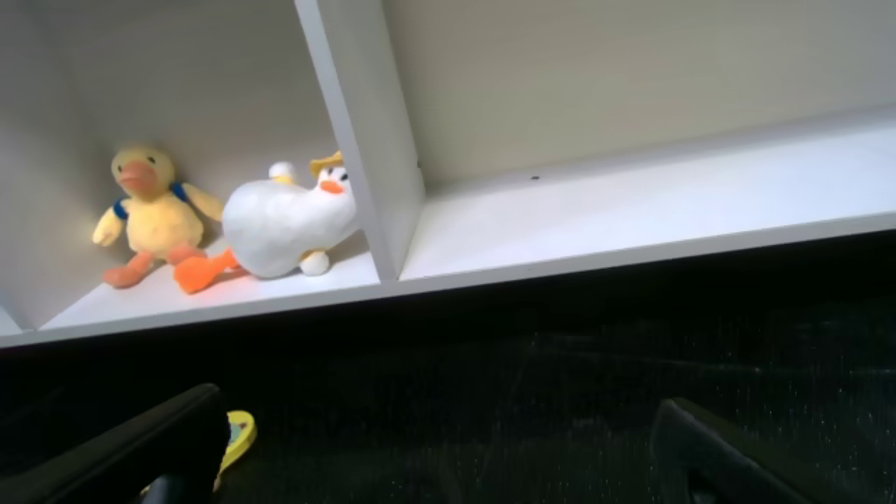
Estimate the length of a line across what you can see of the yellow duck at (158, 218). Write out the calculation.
Actual size ≈ 11.2 cm
Edge pixels: (143, 277), (173, 165)
Size in pixels = sqrt((173 - 143)^2 + (277 - 165)^2) = 116 px
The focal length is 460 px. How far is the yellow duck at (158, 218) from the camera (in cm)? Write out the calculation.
Depth = focal length * actual size / size in pixels = 460 * 11.2 / 116 = 44.4 cm
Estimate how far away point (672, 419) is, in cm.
9.1
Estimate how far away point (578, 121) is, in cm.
45.1
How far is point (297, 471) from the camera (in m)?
0.305
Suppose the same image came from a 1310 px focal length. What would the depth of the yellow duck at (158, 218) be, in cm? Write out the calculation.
Depth = focal length * actual size / size in pixels = 1310 * 11.2 / 116 = 126.5 cm
